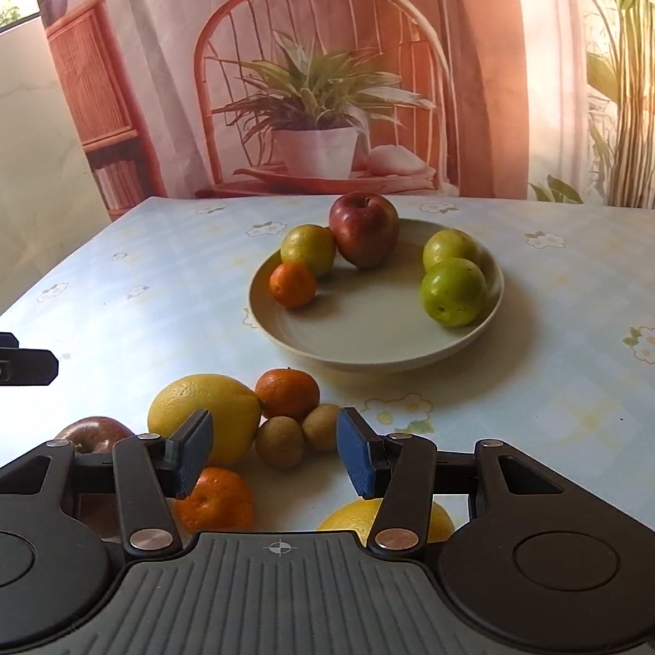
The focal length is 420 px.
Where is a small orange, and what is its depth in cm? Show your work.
Pixel: (292, 283)
Edges: (276, 268), (309, 301)
Size in the image = sqrt((309 - 276)**2 + (301 - 268)**2) = 47 px
Real size ~ 3.7 cm
Depth = focal length * real size / size in the image = 420 * 3.7 / 47 = 33.1 cm
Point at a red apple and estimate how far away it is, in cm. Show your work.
Pixel: (364, 222)
Edges: (330, 230), (398, 230)
Size in the image = 398 - 330 = 68 px
Real size ~ 5.7 cm
Depth = focal length * real size / size in the image = 420 * 5.7 / 68 = 35.2 cm
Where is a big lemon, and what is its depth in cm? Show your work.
Pixel: (233, 406)
Edges: (163, 388), (253, 440)
Size in the image = sqrt((253 - 163)**2 + (440 - 388)**2) = 104 px
Real size ~ 5.5 cm
Depth = focal length * real size / size in the image = 420 * 5.5 / 104 = 22.2 cm
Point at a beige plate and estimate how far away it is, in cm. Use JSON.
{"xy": [367, 320], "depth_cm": 30.1}
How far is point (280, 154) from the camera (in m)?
0.643
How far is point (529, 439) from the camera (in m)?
0.194
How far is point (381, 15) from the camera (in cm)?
43.6
